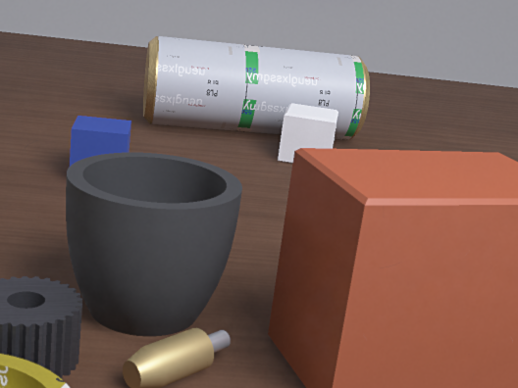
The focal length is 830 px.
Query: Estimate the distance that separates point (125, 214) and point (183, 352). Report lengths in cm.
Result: 4.3
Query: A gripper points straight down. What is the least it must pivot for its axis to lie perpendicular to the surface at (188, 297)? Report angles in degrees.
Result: 75
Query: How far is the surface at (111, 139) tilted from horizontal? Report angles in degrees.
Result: 90
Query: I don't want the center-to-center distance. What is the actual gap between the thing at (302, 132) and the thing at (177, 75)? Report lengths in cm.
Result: 1.2
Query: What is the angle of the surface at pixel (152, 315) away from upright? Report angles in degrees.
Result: 20
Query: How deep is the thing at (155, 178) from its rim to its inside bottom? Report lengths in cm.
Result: 4.4
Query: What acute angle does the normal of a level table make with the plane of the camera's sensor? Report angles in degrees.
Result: 18
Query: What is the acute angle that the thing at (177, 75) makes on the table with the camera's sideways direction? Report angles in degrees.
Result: 9
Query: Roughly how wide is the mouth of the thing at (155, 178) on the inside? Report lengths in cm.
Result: 4.5
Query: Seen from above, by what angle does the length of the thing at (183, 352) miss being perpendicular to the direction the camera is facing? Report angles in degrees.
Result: 47
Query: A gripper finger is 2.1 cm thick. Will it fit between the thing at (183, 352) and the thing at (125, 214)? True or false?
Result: false
